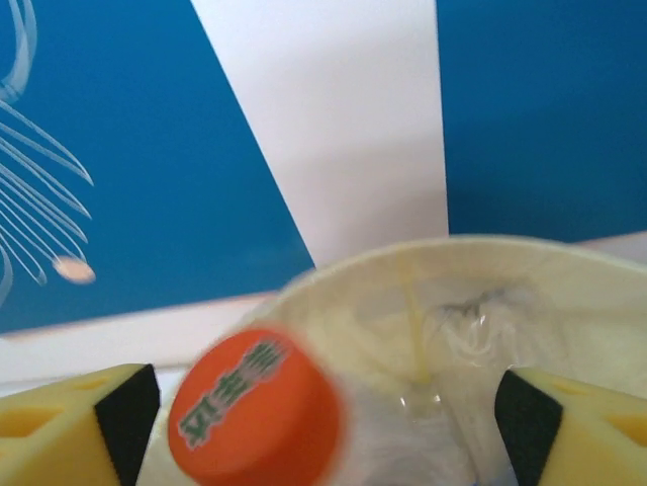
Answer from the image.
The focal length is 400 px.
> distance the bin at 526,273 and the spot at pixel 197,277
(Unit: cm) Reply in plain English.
Looks like 30.0cm.
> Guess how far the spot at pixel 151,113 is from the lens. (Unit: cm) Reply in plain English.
About 25.5cm from the camera.
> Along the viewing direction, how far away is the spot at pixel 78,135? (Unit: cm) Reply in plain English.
26.7cm.
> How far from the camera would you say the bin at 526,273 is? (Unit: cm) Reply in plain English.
I'd say 18.4cm.
